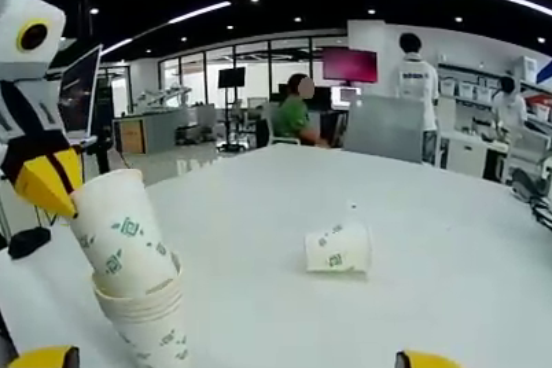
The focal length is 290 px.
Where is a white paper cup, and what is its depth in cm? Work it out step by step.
Position in the image: (338, 249)
Edge pixels: (338, 225), (338, 271)
Apparent span = 271 − 225 = 46 px
Physical span ≈ 5.7 cm
Distance = focal length × physical span ÷ apparent span = 290 × 5.7 ÷ 46 = 35.9 cm
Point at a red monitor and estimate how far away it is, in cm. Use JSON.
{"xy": [345, 63], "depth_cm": 259.2}
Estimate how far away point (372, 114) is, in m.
1.446
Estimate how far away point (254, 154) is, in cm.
109.6
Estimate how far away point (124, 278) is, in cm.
18.1
